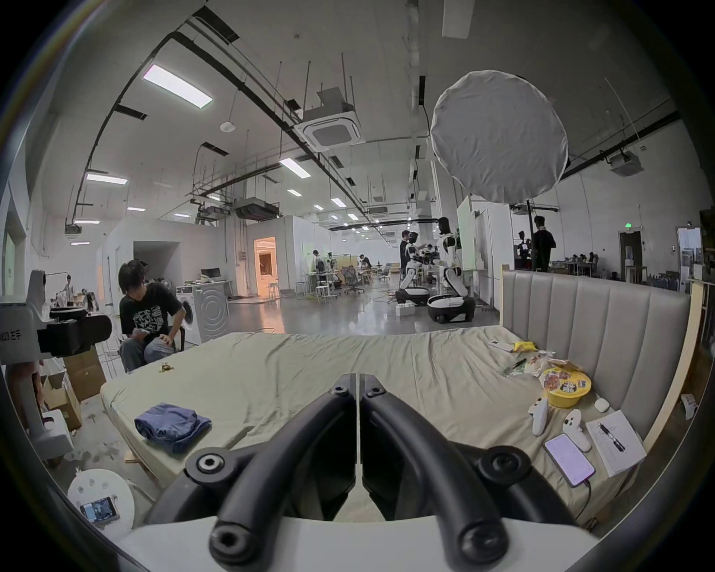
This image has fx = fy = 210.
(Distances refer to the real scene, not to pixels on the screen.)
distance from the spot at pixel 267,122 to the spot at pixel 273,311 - 5.3 m.
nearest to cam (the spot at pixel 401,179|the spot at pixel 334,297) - The spot at pixel 334,297.
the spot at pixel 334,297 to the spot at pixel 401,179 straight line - 5.5 m.
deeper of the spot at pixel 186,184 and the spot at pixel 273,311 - The spot at pixel 186,184.
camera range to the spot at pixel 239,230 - 7.2 m.
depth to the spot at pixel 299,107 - 4.1 m.
